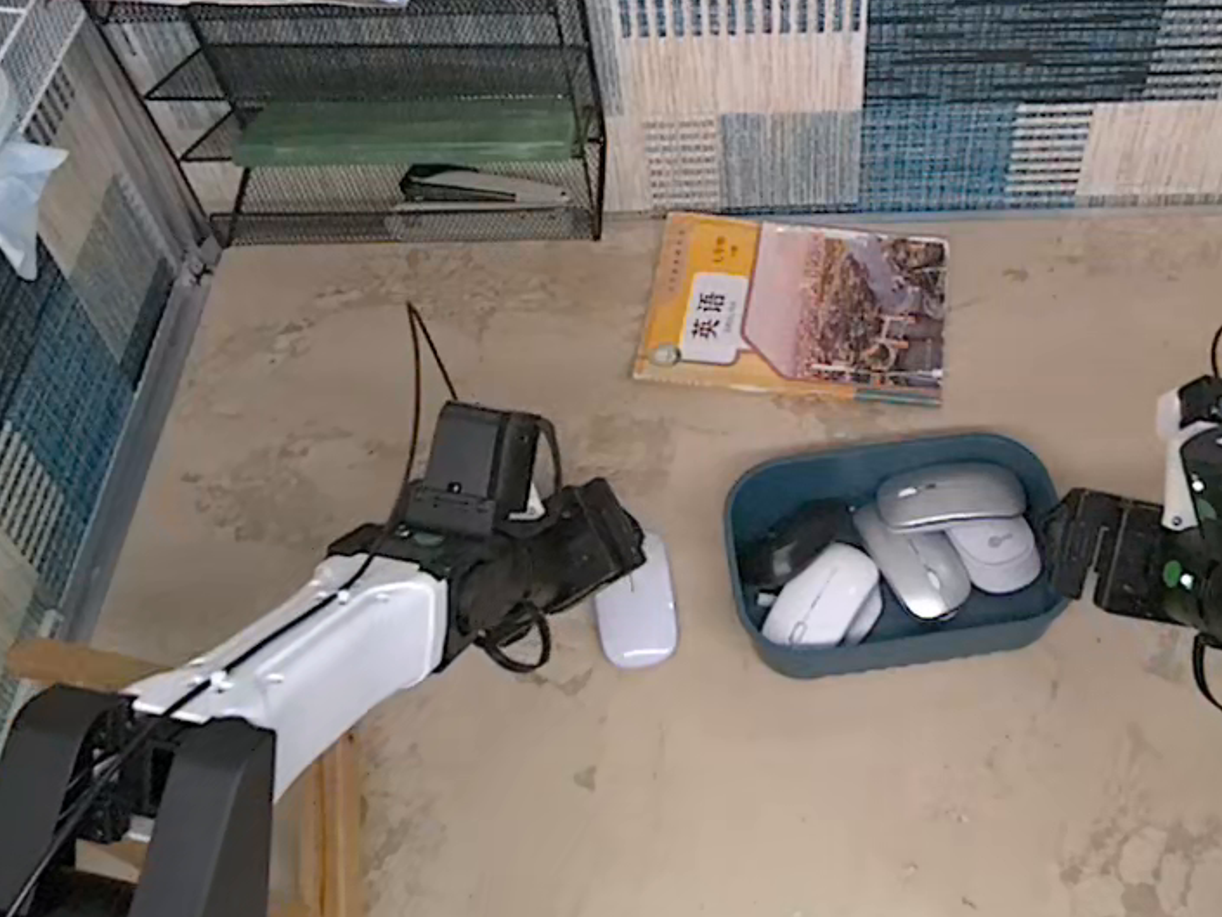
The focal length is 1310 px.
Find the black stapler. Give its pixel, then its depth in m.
(425, 182), 1.112 m
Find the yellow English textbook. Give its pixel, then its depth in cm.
(829, 311), 114.5 cm
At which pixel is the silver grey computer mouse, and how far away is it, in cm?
(929, 498), 98.7 cm
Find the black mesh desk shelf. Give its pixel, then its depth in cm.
(304, 40), 109.4 cm
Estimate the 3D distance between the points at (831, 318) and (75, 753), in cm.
75.2
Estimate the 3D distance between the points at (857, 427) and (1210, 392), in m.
0.355
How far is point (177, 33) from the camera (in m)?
1.087
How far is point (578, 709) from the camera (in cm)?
94.0
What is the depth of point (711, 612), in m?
0.957
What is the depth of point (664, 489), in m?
1.048
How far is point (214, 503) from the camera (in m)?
1.044
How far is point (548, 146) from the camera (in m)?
1.018
